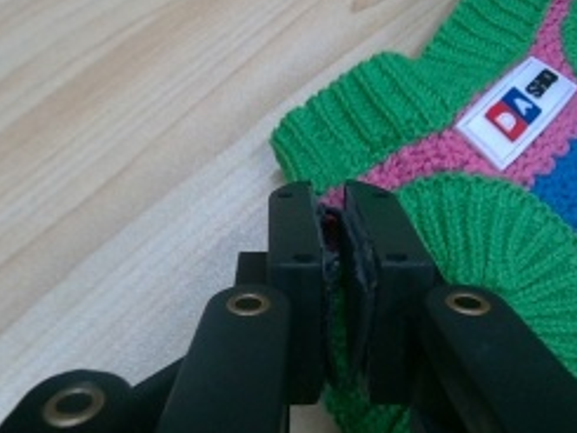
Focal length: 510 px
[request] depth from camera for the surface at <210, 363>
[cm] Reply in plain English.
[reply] The camera is separated from the surface at <210, 363> by 6.2 cm.
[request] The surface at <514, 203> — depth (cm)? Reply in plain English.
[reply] The z-distance from the camera to the surface at <514, 203> is 9.8 cm.
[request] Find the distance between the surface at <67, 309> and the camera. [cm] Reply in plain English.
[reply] Measured from the camera, the surface at <67, 309> is 11.3 cm away.
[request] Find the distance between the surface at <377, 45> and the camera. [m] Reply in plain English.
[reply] Seen from the camera, the surface at <377, 45> lies at a depth of 0.146 m.
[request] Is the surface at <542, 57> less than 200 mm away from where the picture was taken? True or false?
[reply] true
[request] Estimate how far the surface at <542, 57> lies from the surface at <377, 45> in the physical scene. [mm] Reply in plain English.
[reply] Going straight from the surface at <377, 45> to the surface at <542, 57> covers 43 mm.
